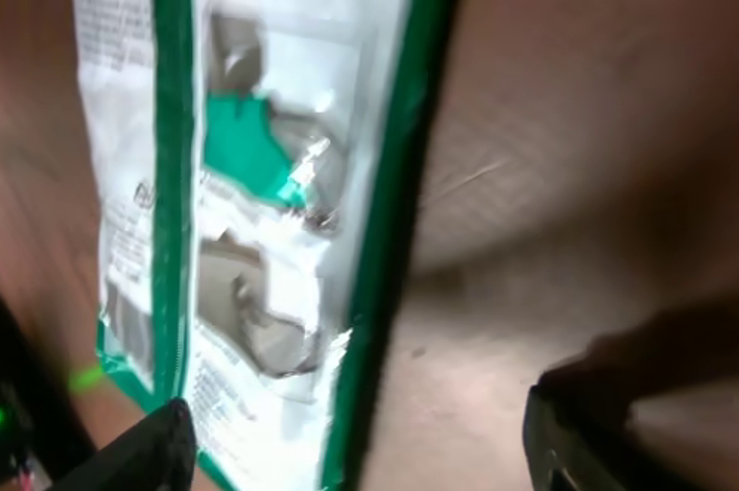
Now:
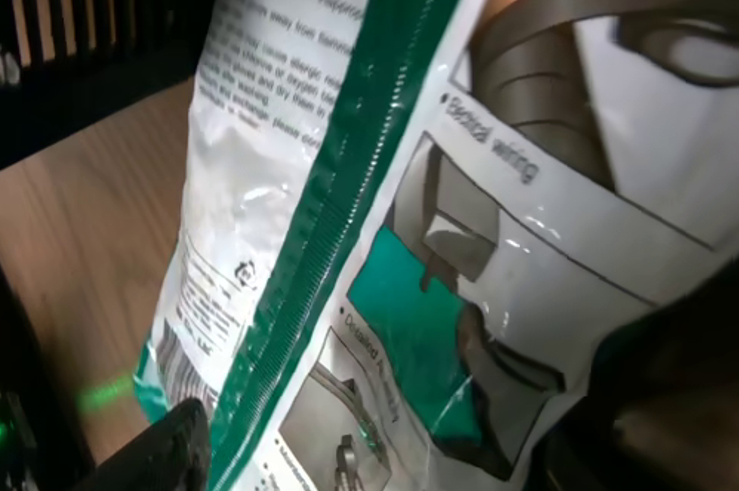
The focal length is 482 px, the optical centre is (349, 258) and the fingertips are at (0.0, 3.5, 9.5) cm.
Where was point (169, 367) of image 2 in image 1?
[117, 322]
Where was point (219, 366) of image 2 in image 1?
[145, 288]
